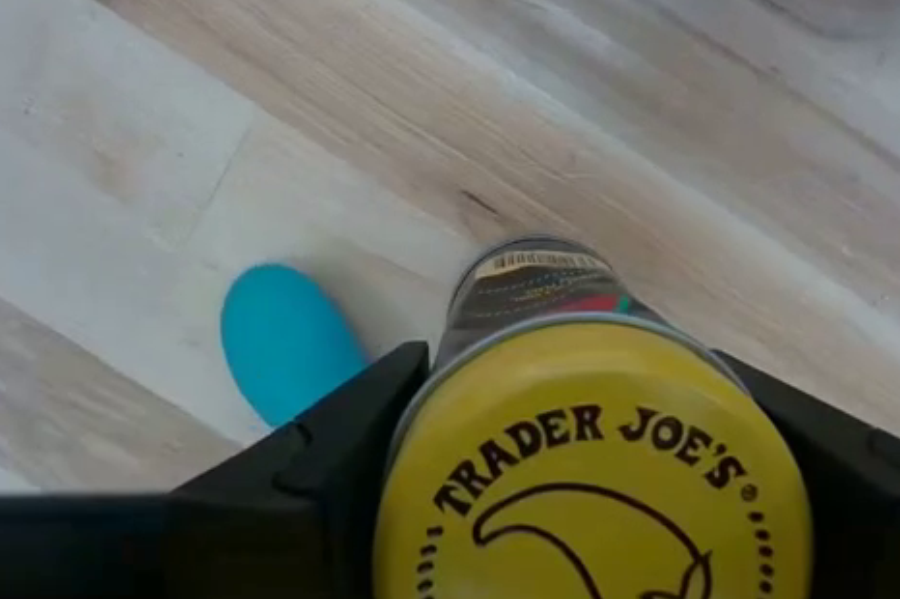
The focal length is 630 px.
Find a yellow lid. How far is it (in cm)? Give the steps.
Position in the image: (595, 487)
Edges: (393, 466), (794, 466)
Span in pixels = 794 - 393 = 401 px
Physical span: about 4.1 cm
Distance = focal length * physical span / span in pixels = 630 * 4.1 / 401 = 6.4 cm
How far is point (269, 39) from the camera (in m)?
0.17
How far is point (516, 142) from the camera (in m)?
0.17
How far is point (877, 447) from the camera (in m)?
0.07
